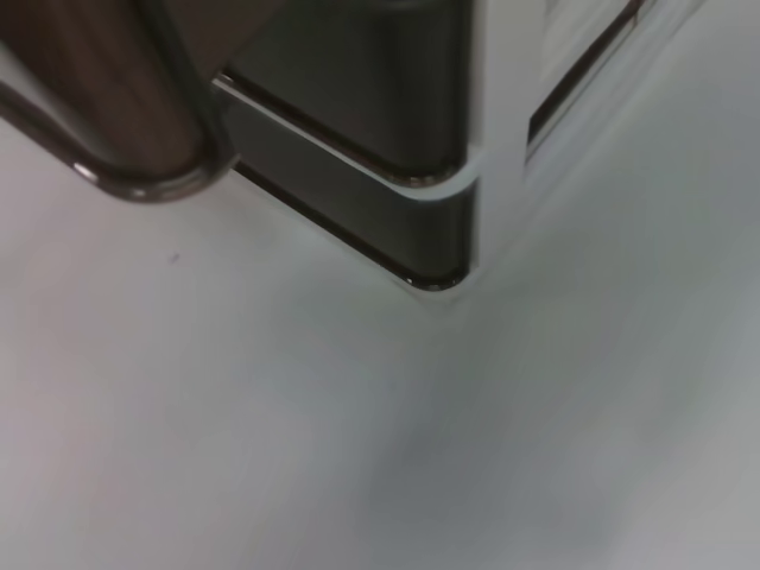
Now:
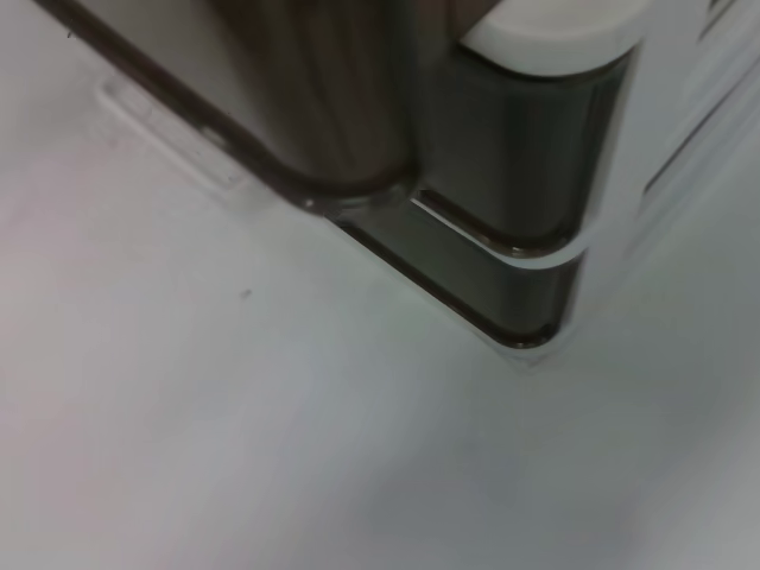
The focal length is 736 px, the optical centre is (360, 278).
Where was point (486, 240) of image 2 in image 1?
[382, 173]
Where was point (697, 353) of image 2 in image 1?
[598, 287]
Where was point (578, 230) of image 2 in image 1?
[466, 159]
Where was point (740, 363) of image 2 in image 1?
[637, 294]
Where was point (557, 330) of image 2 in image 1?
[467, 271]
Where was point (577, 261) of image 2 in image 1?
[471, 192]
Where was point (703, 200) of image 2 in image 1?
[600, 144]
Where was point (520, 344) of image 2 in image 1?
[433, 287]
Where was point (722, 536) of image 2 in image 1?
[626, 454]
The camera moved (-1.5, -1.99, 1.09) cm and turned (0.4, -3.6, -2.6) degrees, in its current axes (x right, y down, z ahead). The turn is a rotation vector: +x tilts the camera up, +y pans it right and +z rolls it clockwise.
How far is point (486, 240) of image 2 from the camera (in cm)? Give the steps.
In image 1: (382, 173)
Lens distortion: small
Without the rotation = (382, 173) rotated by (-0.4, 3.6, 2.6) degrees = (433, 180)
Disparity in y = 180 - 240 = -60 px
Pixels from centre = 180 - 278 = -98 px
Depth = (focal length · move down - pixels from centre · move ahead) / disparity = (736 · (-1.99) - (-98) · 1.09) / (-60) = (-1464.64 - (-106.82)) / (-60) = -1357.82 / (-60) = 22.6 cm
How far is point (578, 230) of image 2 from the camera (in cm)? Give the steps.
In image 1: (466, 159)
Lens distortion: small
Without the rotation = (466, 159) rotated by (-0.4, 3.6, 2.6) degrees = (519, 169)
Disparity in y = 169 - 230 = -61 px
Pixels from centre = 169 - 278 = -109 px
Depth = (focal length · move down - pixels from centre · move ahead) / disparity = (736 · (-1.99) - (-109) · 1.09) / (-61) = (-1464.64 - (-118.81)) / (-61) = -1345.83 / (-61) = 22.1 cm
